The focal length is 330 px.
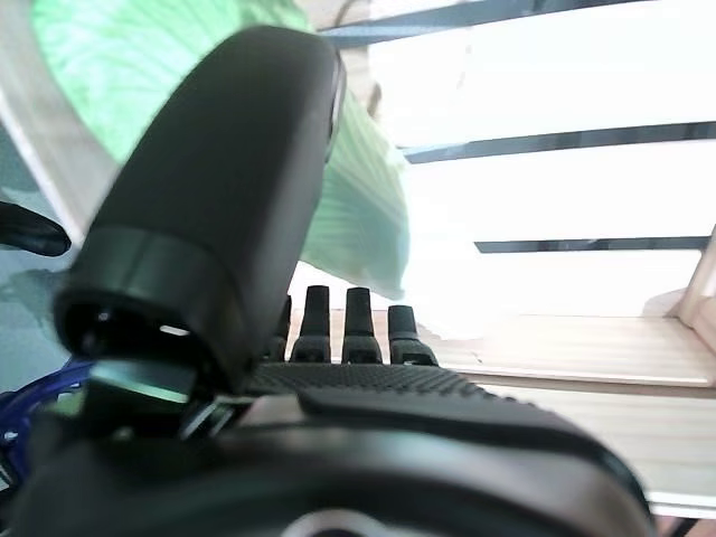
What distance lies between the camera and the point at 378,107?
22.4 centimetres

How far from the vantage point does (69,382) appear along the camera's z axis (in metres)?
0.348

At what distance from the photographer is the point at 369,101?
223 millimetres

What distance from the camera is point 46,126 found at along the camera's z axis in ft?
0.424

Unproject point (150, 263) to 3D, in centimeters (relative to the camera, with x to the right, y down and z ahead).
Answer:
(-2.5, -0.1, 4.9)

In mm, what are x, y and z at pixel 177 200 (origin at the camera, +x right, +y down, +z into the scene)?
(-23, -11, 53)

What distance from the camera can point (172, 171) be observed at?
55 millimetres

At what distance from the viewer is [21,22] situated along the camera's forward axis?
0.386ft

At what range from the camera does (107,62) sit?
0.404ft

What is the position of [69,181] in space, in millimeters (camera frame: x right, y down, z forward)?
(-105, -36, 139)

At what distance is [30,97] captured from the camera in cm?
12.3

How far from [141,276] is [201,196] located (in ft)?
0.050

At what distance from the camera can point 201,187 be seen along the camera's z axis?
0.179 feet
